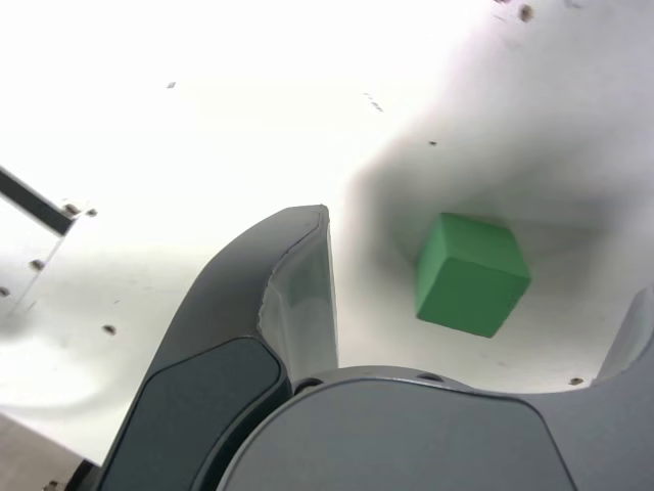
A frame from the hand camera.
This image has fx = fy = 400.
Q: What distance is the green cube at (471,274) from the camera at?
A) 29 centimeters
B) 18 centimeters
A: B) 18 centimeters
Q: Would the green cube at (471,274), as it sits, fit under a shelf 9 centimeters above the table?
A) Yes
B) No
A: A) Yes
